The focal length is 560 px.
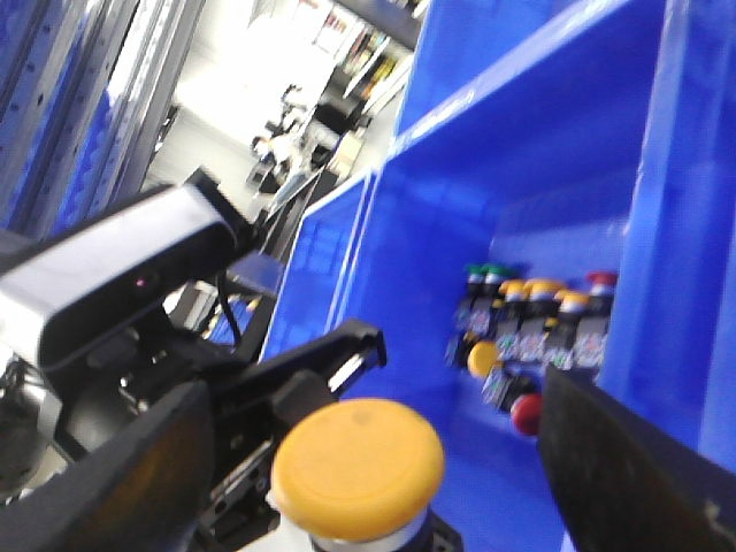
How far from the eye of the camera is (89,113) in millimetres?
739

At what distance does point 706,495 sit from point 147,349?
17.7 cm

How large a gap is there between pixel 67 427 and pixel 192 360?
0.162 feet

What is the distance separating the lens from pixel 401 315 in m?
0.650

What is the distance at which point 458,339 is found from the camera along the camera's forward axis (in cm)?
63.9

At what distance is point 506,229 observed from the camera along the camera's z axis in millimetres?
658

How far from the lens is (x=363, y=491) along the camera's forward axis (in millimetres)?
117

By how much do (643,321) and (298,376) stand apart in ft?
0.458

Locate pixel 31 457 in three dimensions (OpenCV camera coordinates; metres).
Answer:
(-0.148, 0.086, 0.254)

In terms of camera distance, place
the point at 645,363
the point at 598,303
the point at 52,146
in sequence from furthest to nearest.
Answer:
the point at 52,146 > the point at 598,303 > the point at 645,363

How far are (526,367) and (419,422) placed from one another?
415 mm

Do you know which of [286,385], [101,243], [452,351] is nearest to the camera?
[101,243]

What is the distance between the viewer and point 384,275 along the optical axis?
0.648 m

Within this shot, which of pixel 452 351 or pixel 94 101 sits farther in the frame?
pixel 94 101

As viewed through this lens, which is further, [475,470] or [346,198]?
[346,198]

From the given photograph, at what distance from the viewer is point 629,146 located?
457 millimetres

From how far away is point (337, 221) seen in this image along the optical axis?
0.951 m

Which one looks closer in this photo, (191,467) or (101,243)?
(191,467)

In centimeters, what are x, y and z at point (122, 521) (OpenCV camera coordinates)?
(-3.3, 3.5, 7.8)

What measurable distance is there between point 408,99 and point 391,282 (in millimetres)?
210

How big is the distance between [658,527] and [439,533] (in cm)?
9.4

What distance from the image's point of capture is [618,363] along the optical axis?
9.06 inches

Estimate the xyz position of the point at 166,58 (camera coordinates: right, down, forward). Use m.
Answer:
(-0.356, -0.368, 1.026)
